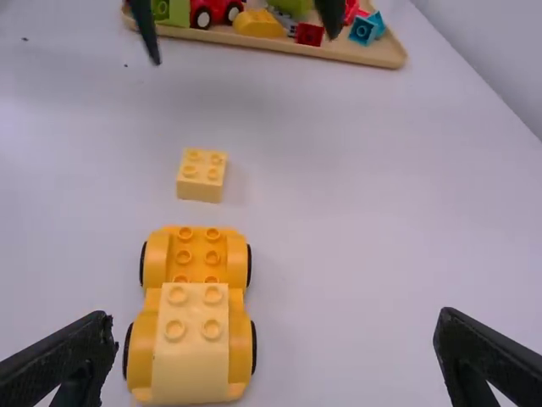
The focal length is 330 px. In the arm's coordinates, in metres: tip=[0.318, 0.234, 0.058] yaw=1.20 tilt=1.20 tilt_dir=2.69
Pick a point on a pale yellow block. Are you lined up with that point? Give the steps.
Pale yellow block: pixel (190, 348)
Where the gripper would land if lowered straight down: (242, 395)
Gap right in the image ≈ -0.025 m
Gap up in the image ≈ 0.013 m
Image right, in the arm's axes = (cos(yaw), sin(yaw)) = (cos(1.20), sin(1.20)) = (0.362, 0.932)
Image up, in the arm's axes = (-sin(yaw), cos(yaw)) = (-0.932, 0.362)
Move = gap right · image right + gap up · image up = -0.025 · (0.362, 0.932) + 0.013 · (-0.932, 0.362) = (-0.021, -0.019) m
New position = tip + move = (0.318, 0.234) + (-0.021, -0.019) = (0.297, 0.215) m
Distance to move = √((-0.021)² + (-0.019)²) = 0.028 m
Lined up (within 0.02 m)? 0.028 ≥ 0.02, so no
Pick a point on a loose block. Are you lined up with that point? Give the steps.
Loose block: pixel (201, 175)
Where the gripper would land if lowered straight down: (242, 395)
Gap right in the image ≈ -0.037 m
Gap up in the image ≈ 0.137 m
Image right, in the arm's axes = (cos(yaw), sin(yaw)) = (cos(1.20), sin(1.20)) = (0.362, 0.932)
Image up, in the arm's axes = (-sin(yaw), cos(yaw)) = (-0.932, 0.362)
Move = gap right · image right + gap up · image up = -0.037 · (0.362, 0.932) + 0.137 · (-0.932, 0.362) = (-0.141, 0.015) m
New position = tip + move = (0.318, 0.234) + (-0.141, 0.015) = (0.177, 0.249) m
Distance to move = √((-0.141)² + 0.015²) = 0.142 m
Lined up (within 0.02 m)? 0.142 ≥ 0.02, so no
